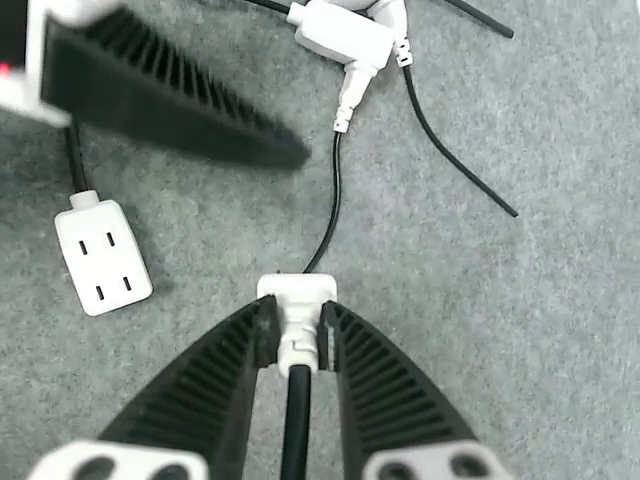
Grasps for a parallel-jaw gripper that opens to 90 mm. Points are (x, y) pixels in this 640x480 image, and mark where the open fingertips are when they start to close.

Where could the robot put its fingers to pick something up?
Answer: [[45, 266], [159, 232]]

